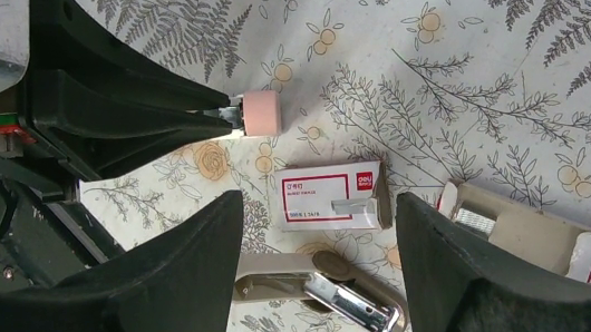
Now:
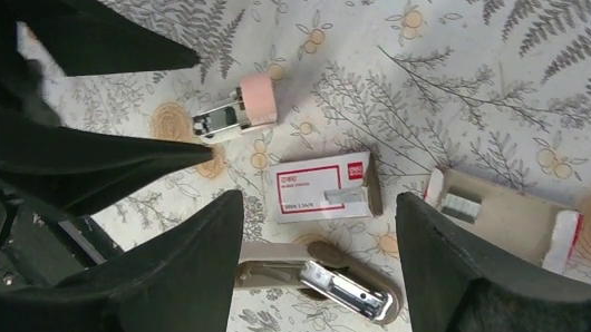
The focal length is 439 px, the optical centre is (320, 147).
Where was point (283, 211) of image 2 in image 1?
[288, 219]
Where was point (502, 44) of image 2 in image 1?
[525, 52]
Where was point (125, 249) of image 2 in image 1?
[126, 248]
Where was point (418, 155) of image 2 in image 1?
[431, 166]
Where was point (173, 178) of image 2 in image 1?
[175, 178]
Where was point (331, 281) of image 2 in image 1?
[336, 293]
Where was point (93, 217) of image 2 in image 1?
[93, 213]
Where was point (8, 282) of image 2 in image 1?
[8, 275]
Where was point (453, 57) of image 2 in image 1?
[471, 64]
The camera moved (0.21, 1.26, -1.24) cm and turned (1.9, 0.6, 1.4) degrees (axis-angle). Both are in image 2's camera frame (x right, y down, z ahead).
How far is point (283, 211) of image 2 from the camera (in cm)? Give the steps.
Same point in image 1: (288, 219)
Lens distortion: small
Corrected for the turn = (288, 219) rotated by (-1.9, -0.6, -1.4) degrees = (285, 235)
Disparity in y = 235 - 211 = 24 px
Pixels from centre = 235 - 147 = 88 px
Depth = (focal length * move down - pixels from centre * move ahead) / disparity = (439 * 1.26 - 88 * (-1.24)) / 24 = (553.14 - (-109.12)) / 24 = 662.26 / 24 = 27.6 cm
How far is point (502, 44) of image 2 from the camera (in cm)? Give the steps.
Same point in image 1: (525, 52)
Lens distortion: small
Corrected for the turn = (525, 52) rotated by (-1.9, -0.6, -1.4) degrees = (516, 63)
Disparity in y = 63 - 44 = 19 px
Pixels from centre = 63 - 147 = -84 px
Depth = (focal length * move down - pixels from centre * move ahead) / disparity = (439 * 1.26 - (-84) * (-1.24)) / 19 = (553.14 - 104.16) / 19 = 448.98 / 19 = 23.6 cm
